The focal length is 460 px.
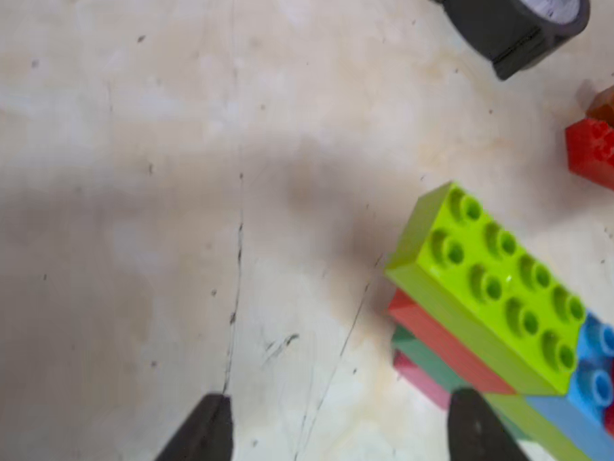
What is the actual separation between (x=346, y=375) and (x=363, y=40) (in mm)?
164

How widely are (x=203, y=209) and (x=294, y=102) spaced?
2.69 inches

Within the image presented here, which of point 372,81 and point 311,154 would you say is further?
point 372,81

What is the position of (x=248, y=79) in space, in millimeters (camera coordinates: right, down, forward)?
(-27, -68, 212)

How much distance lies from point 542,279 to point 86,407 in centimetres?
15.3

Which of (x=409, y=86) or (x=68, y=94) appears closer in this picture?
(x=68, y=94)

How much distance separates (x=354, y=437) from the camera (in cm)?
19.6

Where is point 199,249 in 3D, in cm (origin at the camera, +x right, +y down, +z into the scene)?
(-4.2, 0.6, 18.7)

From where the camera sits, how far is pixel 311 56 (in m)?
0.230

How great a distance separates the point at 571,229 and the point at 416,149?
120 millimetres

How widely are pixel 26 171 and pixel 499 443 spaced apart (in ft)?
0.544

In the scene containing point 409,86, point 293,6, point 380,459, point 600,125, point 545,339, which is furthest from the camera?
point 600,125

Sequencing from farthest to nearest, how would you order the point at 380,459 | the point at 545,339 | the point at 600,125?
the point at 600,125, the point at 380,459, the point at 545,339

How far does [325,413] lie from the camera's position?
0.635ft

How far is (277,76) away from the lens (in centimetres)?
21.9

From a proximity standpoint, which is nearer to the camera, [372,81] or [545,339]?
[545,339]

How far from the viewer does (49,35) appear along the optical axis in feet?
0.589

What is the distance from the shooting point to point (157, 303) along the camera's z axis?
0.177 meters

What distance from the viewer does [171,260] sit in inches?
7.14

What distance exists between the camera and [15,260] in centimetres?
16.2

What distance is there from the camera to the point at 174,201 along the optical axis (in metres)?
0.187

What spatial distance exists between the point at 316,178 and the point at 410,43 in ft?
0.366

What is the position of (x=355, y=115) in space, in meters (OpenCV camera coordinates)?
(0.026, -0.057, 0.233)
